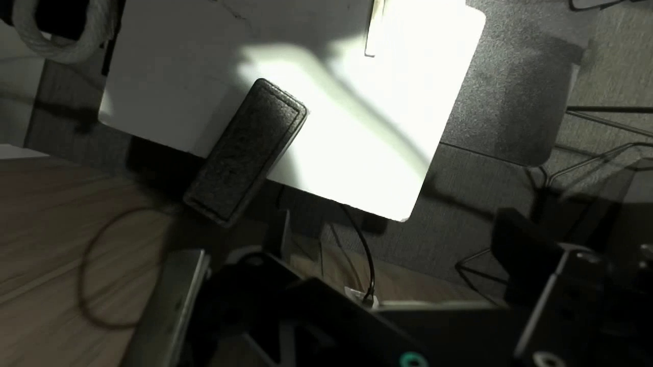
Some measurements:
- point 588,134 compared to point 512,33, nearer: point 512,33
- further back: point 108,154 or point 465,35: point 108,154
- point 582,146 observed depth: 121.4 centimetres
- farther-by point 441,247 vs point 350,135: 91.4 centimetres
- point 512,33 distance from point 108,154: 120.2 centimetres
